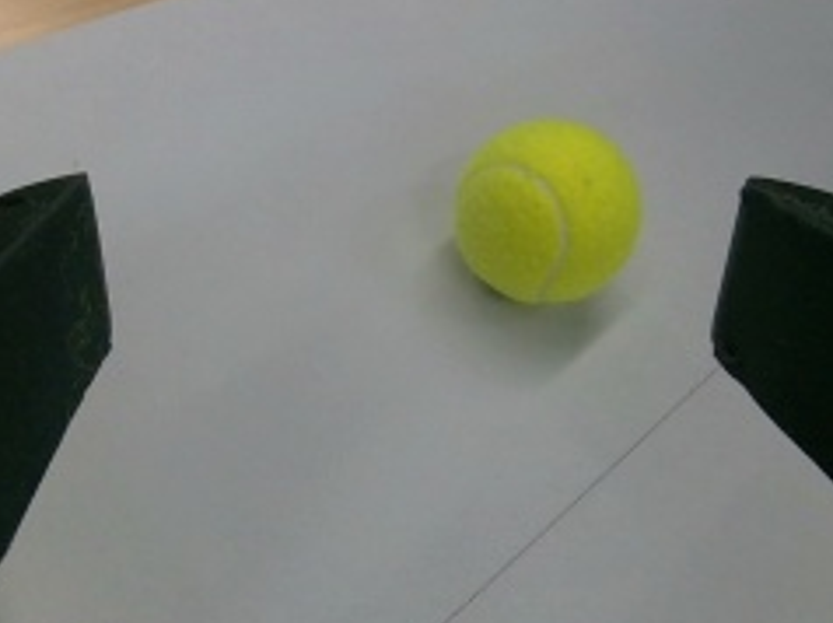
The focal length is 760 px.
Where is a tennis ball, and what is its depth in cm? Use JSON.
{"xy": [547, 190], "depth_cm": 24.8}
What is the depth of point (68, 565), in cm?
21.0
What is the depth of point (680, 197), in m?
0.344
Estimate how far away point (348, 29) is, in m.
0.384
